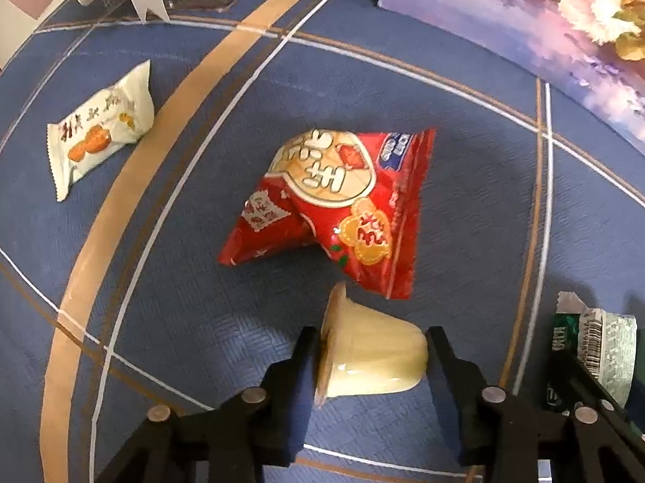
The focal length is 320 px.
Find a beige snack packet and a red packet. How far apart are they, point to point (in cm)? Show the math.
Beige snack packet: pixel (115, 118), depth ≈ 12.7 cm
Red packet: pixel (343, 191), depth ≈ 10.1 cm
Gap across the image ≈ 14.9 cm
Depth gap = 12.7 − 10.1 = 2.6 cm
Total distance = √(gap across the image² + depth gap²) = √(14.9² + 2.6²) = 15.1 cm
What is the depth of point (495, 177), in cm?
17.6
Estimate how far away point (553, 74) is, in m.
0.21
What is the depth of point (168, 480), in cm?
4.4
